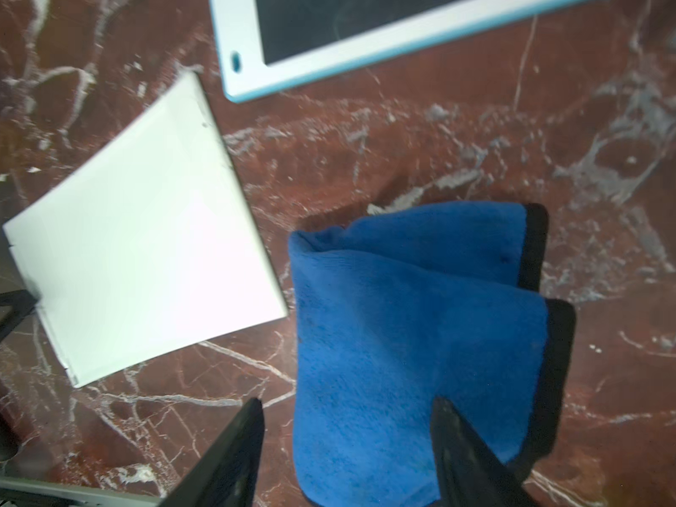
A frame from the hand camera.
* **nearer item, the drawing tablet at (352, 25) vs the point at (23, 328):** the drawing tablet at (352, 25)
* **farther from camera (the point at (402, 125) vs the point at (168, 133)):** the point at (168, 133)
* **estimated depth of the point at (78, 170):** 9 inches
